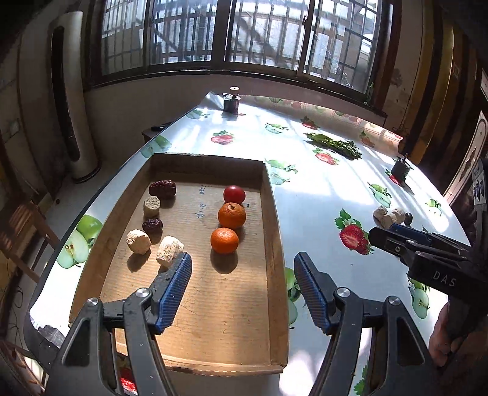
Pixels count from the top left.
Which is closest to the camera between the cardboard tray at (229, 327) and the wrinkled red date at (163, 189)? Answer: cardboard tray
Does a 0.5 inches opening suffice to grasp the wrinkled red date at (163, 189) across its width? Answer: No.
So how far away from us is the tomato at (234, 194) in this picture (inches)? Answer: 10.3
